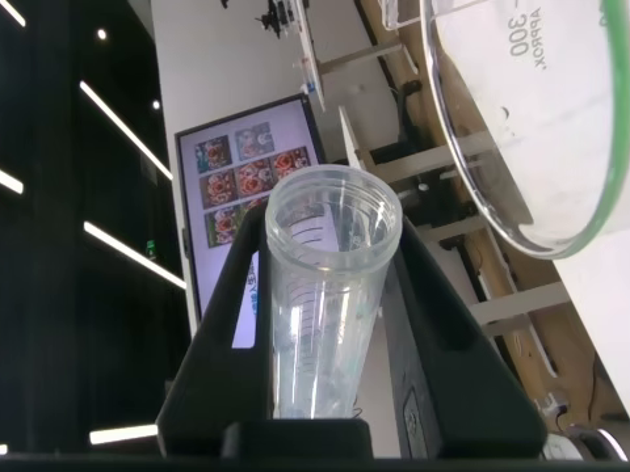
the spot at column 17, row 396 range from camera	12.3 feet.
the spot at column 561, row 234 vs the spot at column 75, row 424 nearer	The spot at column 561, row 234.
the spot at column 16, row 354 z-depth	12.5 feet.
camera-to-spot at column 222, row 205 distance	10.4 feet.
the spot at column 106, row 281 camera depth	15.7 feet.
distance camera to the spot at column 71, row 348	14.0 feet.
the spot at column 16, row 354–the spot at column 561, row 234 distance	15.9 feet.
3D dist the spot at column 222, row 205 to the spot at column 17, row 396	9.1 feet.
